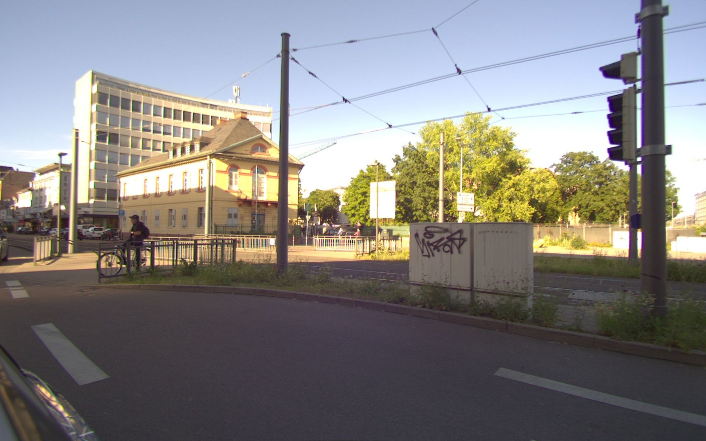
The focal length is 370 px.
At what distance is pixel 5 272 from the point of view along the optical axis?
9905mm

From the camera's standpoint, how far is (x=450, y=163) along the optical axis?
2361 inches

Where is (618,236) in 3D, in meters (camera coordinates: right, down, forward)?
(29.16, 1.85, 39.52)

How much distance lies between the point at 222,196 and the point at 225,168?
112 inches

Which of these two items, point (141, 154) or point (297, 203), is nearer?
point (297, 203)

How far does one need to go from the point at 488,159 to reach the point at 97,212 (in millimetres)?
66412

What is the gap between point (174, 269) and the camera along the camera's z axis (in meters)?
10.1

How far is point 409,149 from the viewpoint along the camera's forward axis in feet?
230

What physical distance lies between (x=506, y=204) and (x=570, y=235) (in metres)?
22.7

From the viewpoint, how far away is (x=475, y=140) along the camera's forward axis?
203 ft

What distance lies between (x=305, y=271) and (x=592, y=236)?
44.1 meters

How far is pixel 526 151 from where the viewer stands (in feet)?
200

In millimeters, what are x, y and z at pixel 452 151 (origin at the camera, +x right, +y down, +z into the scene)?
(17602, -11000, 61244)

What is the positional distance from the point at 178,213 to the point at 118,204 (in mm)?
18247

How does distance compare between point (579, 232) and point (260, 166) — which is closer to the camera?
point (260, 166)

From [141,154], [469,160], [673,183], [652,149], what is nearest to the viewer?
[673,183]

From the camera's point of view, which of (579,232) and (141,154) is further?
(141,154)

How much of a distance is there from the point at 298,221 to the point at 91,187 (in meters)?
46.4

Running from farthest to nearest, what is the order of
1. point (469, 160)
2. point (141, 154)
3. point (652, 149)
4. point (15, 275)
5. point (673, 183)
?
point (141, 154) > point (469, 160) > point (15, 275) > point (652, 149) > point (673, 183)

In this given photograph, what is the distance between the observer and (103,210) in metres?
63.3

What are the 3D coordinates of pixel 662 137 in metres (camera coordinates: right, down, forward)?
(4.00, -1.01, 4.66)

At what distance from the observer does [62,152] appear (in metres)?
16.7

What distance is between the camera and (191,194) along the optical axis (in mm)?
40450
